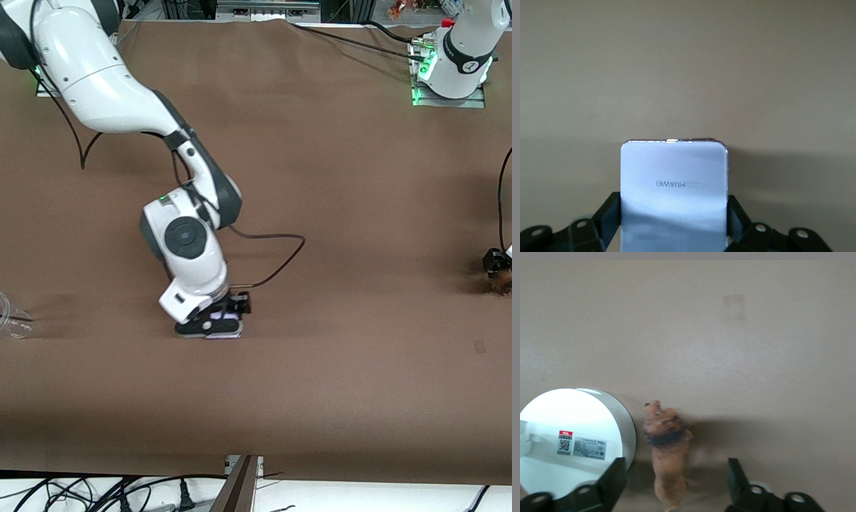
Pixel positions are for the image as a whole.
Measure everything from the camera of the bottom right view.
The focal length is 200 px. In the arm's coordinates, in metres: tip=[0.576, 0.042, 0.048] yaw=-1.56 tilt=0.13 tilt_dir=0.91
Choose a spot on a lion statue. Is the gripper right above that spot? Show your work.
Lion statue: pixel (668, 452)
Spot straight below the gripper: (678, 460)
Error right in the picture ≈ -0.007 m
Error up in the picture ≈ 0.010 m
Picture right, in the arm's axes = (cos(yaw), sin(yaw)) = (cos(-1.56), sin(-1.56)) = (0.011, -1.000)
Picture up, in the arm's axes = (-sin(yaw), cos(yaw)) = (1.000, 0.011)
Move = error right × picture right + error up × picture up = -0.007 × (0.011, -1.000) + 0.010 × (1.000, 0.011) = (0.010, 0.007) m
New position = tip + move = (0.576, 0.042) + (0.010, 0.007) = (0.586, 0.049) m
Distance to move = √(0.010² + 0.007²) = 0.012 m
Lined up (within 0.02 m)? 0.012 < 0.02, so yes
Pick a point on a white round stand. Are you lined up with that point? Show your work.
White round stand: pixel (573, 438)
Spot straight below the gripper: (678, 460)
Error right in the picture ≈ -0.113 m
Error up in the picture ≈ 0.013 m
Picture right, in the arm's axes = (cos(yaw), sin(yaw)) = (cos(-1.56), sin(-1.56)) = (0.011, -1.000)
Picture up, in the arm's axes = (-sin(yaw), cos(yaw)) = (1.000, 0.011)
Move = error right × picture right + error up × picture up = -0.113 × (0.011, -1.000) + 0.013 × (1.000, 0.011) = (0.012, 0.113) m
New position = tip + move = (0.576, 0.042) + (0.012, 0.113) = (0.588, 0.155) m
Distance to move = √(0.012² + 0.113²) = 0.114 m
Lined up (within 0.02 m)? 0.114 ≥ 0.02, so no
